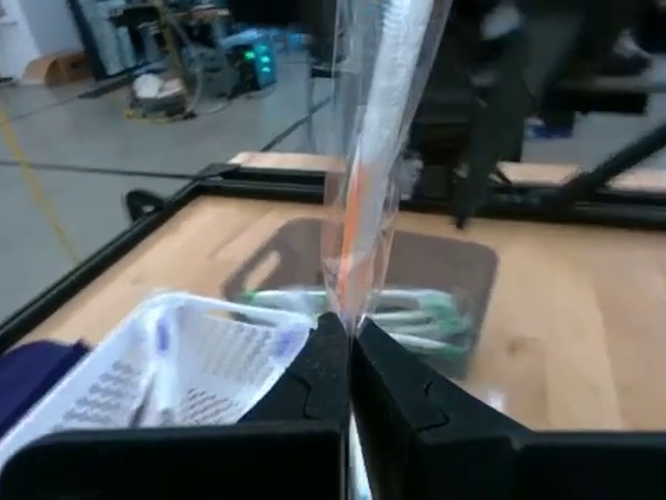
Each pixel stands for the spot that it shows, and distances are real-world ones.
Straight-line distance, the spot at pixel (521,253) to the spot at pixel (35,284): 2.2 metres.
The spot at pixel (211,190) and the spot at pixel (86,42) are 6.0 metres apart.
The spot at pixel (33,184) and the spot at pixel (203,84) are 2.2 metres apart.
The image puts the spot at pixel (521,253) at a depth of 0.5 metres.
